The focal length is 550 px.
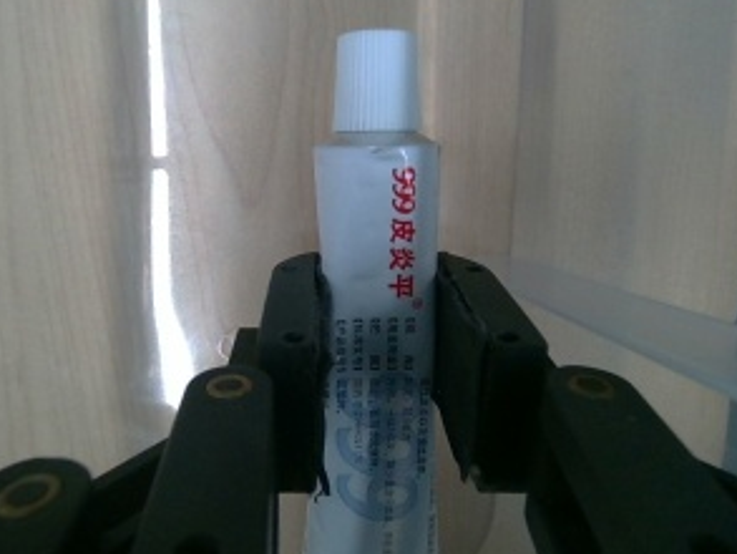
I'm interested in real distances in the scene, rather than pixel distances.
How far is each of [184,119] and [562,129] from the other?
0.296ft

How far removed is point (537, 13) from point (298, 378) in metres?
0.105

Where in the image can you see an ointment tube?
(378,220)

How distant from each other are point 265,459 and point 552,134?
4.30 inches

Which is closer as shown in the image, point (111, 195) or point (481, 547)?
point (111, 195)

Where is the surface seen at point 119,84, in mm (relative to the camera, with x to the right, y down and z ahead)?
(-56, -43, 117)

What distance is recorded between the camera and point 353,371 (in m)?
0.095

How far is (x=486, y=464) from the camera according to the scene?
8.4 centimetres

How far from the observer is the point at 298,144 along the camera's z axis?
12.6 cm

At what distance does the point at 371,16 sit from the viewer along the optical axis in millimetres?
124

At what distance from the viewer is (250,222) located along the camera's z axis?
127mm

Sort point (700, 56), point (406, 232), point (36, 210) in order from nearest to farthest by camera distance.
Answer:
point (406, 232) → point (36, 210) → point (700, 56)

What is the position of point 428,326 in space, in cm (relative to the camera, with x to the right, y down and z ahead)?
(1.0, 0.9, 9.7)

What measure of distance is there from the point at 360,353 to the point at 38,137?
0.288 feet

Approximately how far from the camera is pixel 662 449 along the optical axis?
66mm

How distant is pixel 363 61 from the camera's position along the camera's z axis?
8.8 cm

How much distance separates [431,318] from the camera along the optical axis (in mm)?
99

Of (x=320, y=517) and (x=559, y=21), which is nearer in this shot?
(x=320, y=517)
